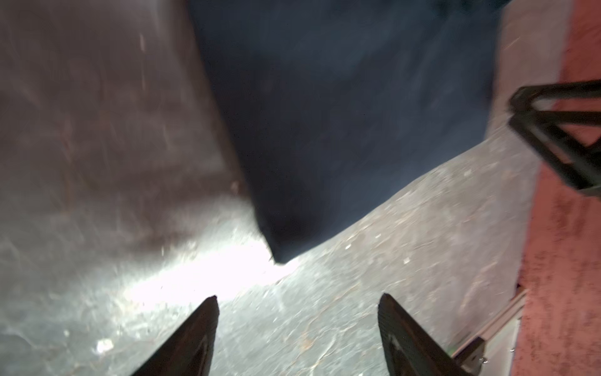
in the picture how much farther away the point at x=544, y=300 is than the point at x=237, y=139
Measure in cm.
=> approx. 33.0 centimetres
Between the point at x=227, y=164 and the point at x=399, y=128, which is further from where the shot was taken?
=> the point at x=399, y=128
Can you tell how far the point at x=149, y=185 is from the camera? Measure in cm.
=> approx. 11.3 centimetres
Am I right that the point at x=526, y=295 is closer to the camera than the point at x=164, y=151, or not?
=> no
